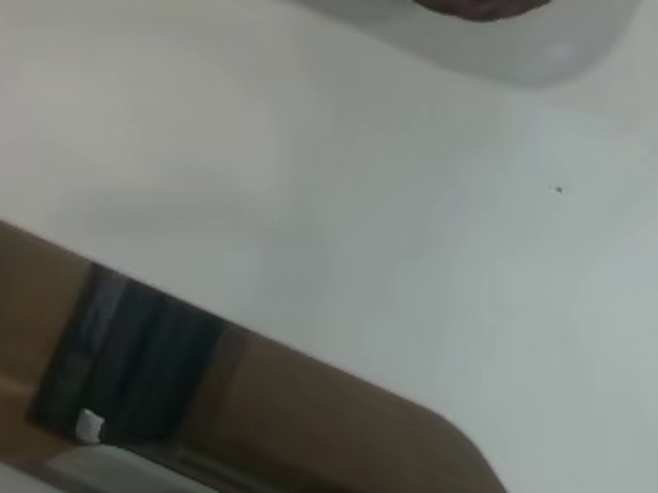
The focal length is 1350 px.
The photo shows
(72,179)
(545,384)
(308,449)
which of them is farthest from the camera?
(308,449)

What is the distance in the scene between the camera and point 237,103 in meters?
0.482

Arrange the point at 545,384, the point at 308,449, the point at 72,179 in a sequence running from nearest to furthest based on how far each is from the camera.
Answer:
the point at 545,384 < the point at 72,179 < the point at 308,449

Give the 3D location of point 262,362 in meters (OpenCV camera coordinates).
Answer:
(-0.067, 0.116, 1.360)

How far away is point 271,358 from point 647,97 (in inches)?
37.09

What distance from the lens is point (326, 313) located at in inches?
18.36

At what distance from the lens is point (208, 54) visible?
487 millimetres

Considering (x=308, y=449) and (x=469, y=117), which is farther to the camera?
(x=308, y=449)

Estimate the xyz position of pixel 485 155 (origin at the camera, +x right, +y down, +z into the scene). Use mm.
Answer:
(52, -31, 457)

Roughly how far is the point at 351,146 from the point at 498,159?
0.051 metres

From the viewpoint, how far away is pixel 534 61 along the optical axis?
0.455m

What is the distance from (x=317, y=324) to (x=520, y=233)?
0.076 metres

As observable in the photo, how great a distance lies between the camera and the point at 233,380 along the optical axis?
1.367 metres

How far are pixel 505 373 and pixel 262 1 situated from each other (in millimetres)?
154

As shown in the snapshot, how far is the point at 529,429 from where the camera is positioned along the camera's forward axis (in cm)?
44.4

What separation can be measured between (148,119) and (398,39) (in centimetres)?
9.3

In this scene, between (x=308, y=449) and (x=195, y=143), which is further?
(x=308, y=449)

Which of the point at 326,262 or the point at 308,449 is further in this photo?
the point at 308,449

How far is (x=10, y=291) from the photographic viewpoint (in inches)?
56.85

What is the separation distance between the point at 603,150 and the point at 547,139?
0.019 metres

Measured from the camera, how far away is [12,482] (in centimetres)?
85.0

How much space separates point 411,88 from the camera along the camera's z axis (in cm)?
46.6

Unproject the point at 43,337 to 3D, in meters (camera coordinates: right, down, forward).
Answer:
(-0.292, 0.096, 1.430)
